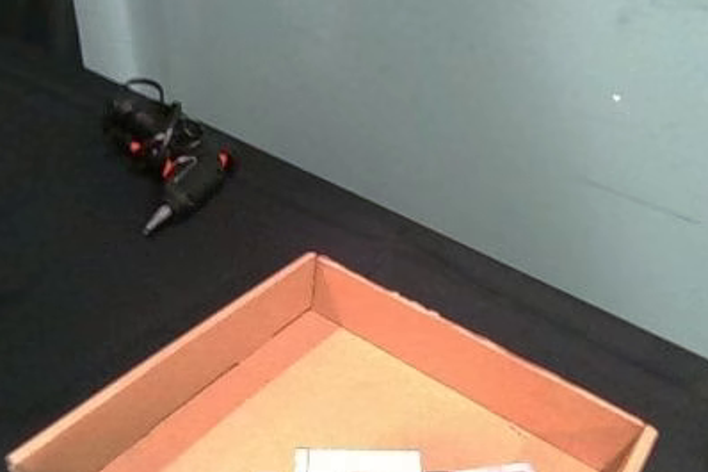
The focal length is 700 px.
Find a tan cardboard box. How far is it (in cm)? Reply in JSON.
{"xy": [321, 358], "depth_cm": 39.4}
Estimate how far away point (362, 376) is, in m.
0.39
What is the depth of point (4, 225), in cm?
47.6
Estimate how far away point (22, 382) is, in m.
0.36
